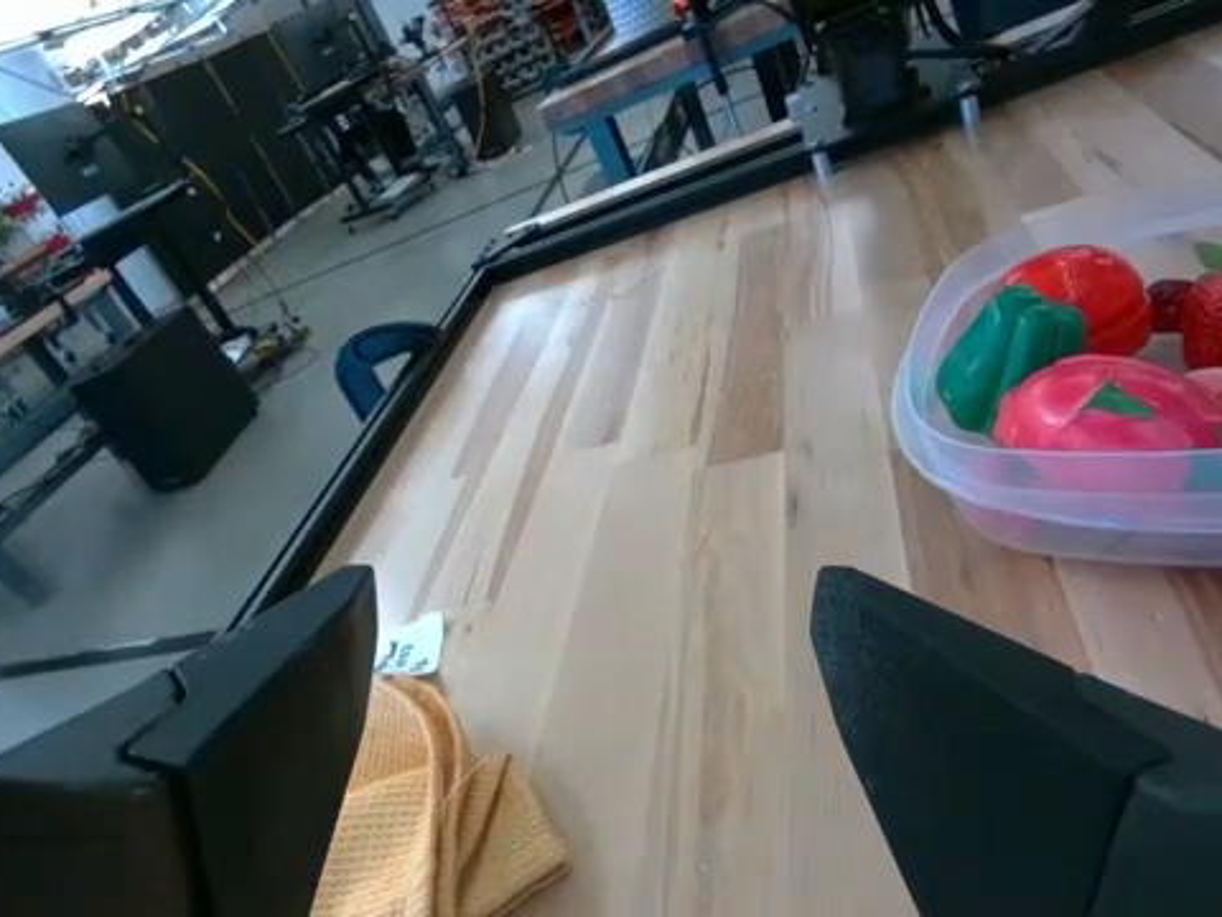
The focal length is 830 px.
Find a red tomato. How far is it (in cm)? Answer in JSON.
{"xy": [1078, 276], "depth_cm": 29.3}
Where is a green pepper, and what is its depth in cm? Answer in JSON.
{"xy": [1027, 332], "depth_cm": 27.9}
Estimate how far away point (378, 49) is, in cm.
502.6
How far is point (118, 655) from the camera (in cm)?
237.2
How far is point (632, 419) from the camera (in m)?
0.46
